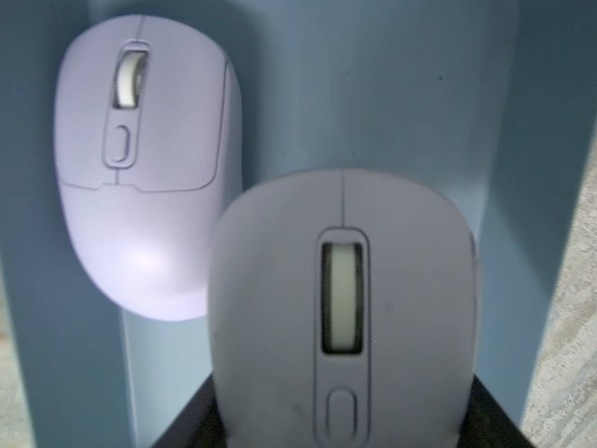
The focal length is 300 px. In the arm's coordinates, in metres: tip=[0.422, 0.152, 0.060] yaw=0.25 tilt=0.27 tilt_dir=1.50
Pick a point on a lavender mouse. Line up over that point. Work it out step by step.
Lavender mouse: pixel (272, 295)
Where the gripper would land: (328, 278)
Gap right in the image ≈ -0.015 m
Gap up in the image ≈ 0.037 m (measured in the arm's xy plane; from this camera angle, the point appears below the landing spot)
Image right, in the arm's axes = (cos(yaw), sin(yaw)) = (cos(0.25), sin(0.25)) = (0.969, 0.247)
Image up, in the arm's axes = (-sin(yaw), cos(yaw)) = (-0.247, 0.969)
Move = gap right × image right + gap up × image up = -0.015 × (0.969, 0.247) + 0.037 × (-0.247, 0.969) = (-0.024, 0.032) m
New position = tip + move = (0.422, 0.152) + (-0.024, 0.032) = (0.398, 0.184) m
Length of the move = √((-0.024)² + 0.032²) = 0.040 m
Lined up to begin with (within 0.02 m)? 0.040 ≥ 0.02, so no
